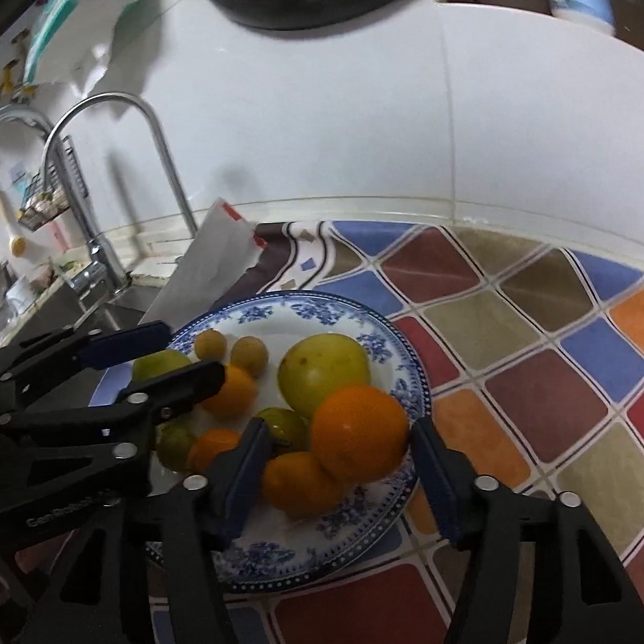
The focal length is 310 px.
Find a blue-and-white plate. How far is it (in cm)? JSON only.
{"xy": [279, 553], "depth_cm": 11.3}
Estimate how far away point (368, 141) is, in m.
0.227
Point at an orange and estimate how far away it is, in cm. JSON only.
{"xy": [359, 428], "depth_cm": 11.0}
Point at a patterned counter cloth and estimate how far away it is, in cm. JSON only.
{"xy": [579, 372], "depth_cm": 16.2}
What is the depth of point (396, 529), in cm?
12.3
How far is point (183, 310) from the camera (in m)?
0.250
